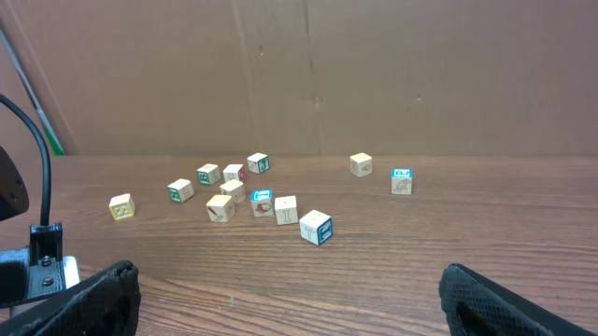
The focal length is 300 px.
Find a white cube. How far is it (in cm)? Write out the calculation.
Pixel: (285, 203)
Edges: (284, 197), (287, 223)
Size in pixels = sqrt((287 - 284)^2 + (223 - 197)^2) = 26 px
Actual size ≈ 3.8 cm
Depth = focal length * actual size / size in pixels = 300 * 3.8 / 26 = 43.8 cm
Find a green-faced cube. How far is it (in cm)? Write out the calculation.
Pixel: (181, 191)
Edges: (170, 196), (191, 185)
Size in pixels = sqrt((191 - 170)^2 + (196 - 185)^2) = 24 px
Actual size ≈ 4.2 cm
Depth = focal length * actual size / size in pixels = 300 * 4.2 / 24 = 52.5 cm
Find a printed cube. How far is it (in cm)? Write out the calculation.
Pixel: (316, 220)
Edges: (316, 210), (316, 244)
Size in pixels = 244 - 210 = 34 px
Actual size ≈ 4.4 cm
Depth = focal length * actual size / size in pixels = 300 * 4.4 / 34 = 38.8 cm
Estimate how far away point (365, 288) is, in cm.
31.8
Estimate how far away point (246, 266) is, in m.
0.371
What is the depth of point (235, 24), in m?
0.588
